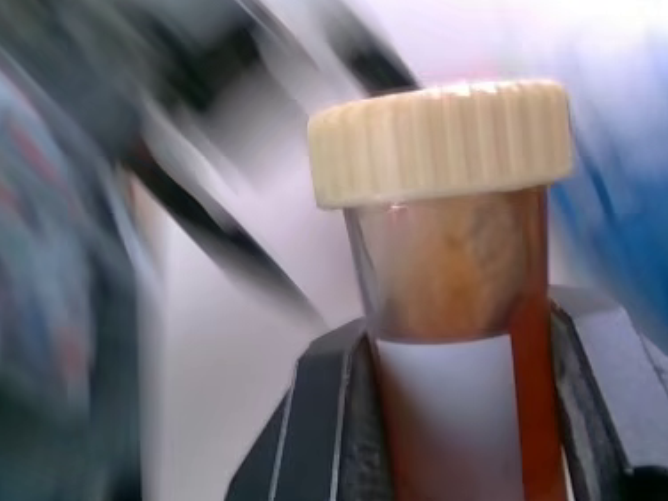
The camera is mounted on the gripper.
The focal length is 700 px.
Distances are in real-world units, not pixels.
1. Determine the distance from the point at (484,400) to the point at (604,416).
0.018 m
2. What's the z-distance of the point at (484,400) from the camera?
0.079 m
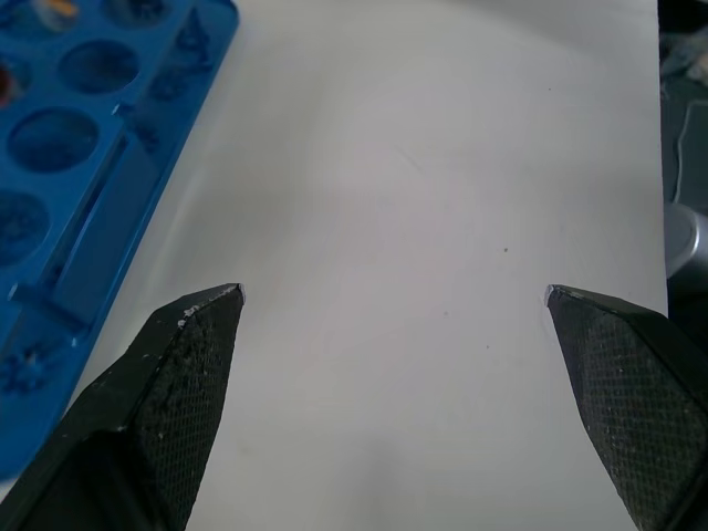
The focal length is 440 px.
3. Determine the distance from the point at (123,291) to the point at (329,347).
0.084 m
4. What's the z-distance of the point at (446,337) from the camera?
0.174 m
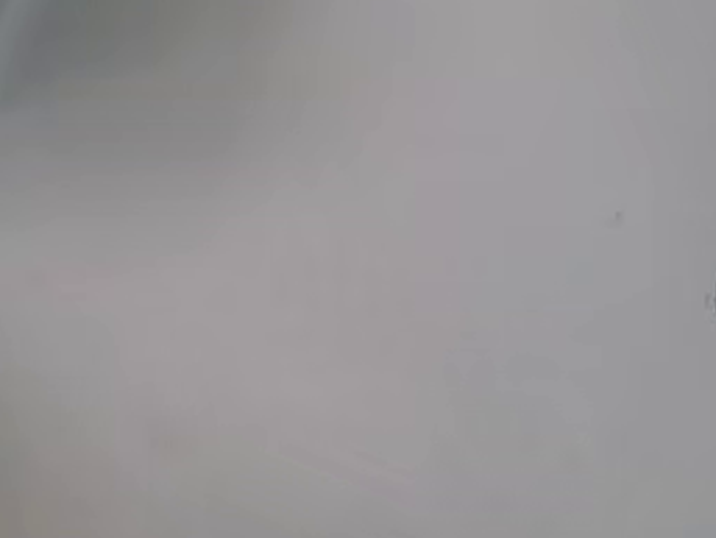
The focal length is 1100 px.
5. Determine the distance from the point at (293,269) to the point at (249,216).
0.012 m
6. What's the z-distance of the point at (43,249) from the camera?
0.181 m
